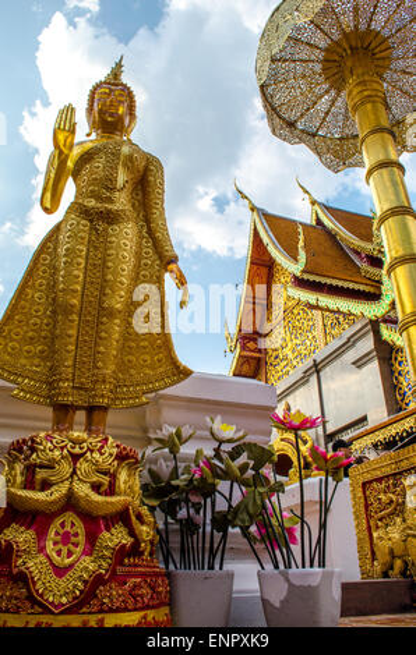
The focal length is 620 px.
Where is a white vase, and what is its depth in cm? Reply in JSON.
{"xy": [300, 597], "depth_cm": 181.0}
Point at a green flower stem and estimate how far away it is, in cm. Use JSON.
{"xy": [300, 499], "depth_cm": 194.7}
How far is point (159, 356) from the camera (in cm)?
272.9
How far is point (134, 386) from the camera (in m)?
2.628
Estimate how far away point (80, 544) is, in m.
1.904
